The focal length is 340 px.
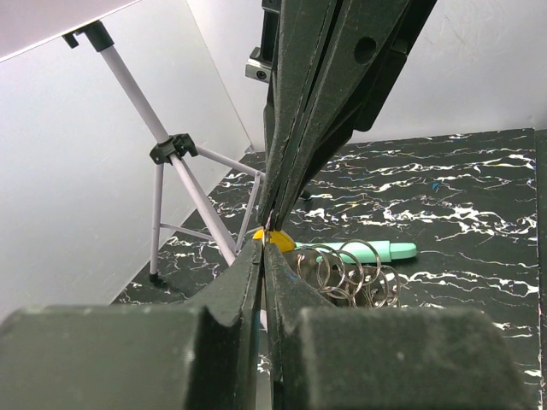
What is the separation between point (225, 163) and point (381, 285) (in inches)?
12.20

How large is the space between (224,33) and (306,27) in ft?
2.683

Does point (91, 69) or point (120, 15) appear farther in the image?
point (120, 15)

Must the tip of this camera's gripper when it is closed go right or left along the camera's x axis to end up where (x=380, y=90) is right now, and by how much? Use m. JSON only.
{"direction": "right", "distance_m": 0.058}

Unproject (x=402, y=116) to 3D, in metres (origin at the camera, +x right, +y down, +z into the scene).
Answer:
(0.308, -0.207, 0.755)

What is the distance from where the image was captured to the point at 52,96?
0.600 metres

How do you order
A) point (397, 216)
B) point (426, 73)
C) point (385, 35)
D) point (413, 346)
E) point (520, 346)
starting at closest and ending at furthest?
point (413, 346) → point (385, 35) → point (520, 346) → point (397, 216) → point (426, 73)

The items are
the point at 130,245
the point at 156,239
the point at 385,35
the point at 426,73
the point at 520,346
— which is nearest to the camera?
the point at 385,35

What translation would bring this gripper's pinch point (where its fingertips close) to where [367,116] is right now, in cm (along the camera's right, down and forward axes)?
(5.6, -6.7, 3.1)

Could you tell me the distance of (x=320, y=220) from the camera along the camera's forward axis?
0.647 m

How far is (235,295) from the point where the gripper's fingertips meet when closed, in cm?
6.5

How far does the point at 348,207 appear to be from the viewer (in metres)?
0.642

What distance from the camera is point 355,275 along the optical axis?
482 mm

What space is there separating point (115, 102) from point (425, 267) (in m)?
0.660

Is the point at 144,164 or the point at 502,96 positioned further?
the point at 144,164

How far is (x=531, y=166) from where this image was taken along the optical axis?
54.6 cm

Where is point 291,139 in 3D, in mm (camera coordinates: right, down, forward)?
(10, -28, 137)

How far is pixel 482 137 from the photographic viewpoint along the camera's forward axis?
2.140 feet

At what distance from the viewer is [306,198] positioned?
71.8cm

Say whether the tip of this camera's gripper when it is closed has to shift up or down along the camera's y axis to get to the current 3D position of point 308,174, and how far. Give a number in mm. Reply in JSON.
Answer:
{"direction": "up", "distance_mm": 35}

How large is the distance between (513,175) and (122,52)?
0.781 meters

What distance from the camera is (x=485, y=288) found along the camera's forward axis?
41.9 cm

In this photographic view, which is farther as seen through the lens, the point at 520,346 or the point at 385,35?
the point at 520,346

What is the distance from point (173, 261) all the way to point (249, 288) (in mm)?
675

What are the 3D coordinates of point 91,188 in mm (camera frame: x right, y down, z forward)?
(-352, -39, 664)

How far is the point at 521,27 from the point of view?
559 mm

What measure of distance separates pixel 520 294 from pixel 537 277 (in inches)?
1.32
